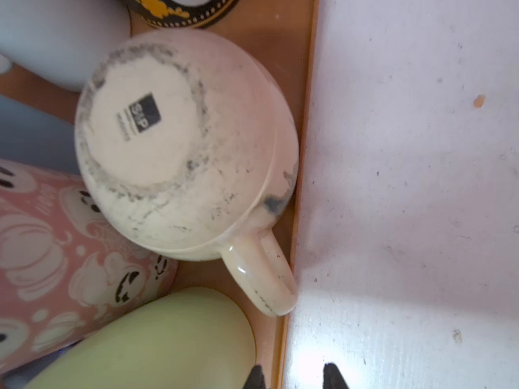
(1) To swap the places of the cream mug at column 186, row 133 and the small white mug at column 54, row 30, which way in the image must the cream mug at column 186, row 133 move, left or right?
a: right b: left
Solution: b
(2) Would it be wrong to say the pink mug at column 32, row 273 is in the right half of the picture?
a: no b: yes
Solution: b
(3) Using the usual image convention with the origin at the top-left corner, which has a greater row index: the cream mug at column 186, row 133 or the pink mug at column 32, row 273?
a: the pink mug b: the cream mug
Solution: a
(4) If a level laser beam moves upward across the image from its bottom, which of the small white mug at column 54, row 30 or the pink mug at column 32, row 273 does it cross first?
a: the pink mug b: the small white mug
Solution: a
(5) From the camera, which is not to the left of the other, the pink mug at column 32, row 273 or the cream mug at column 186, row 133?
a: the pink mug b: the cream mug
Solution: b
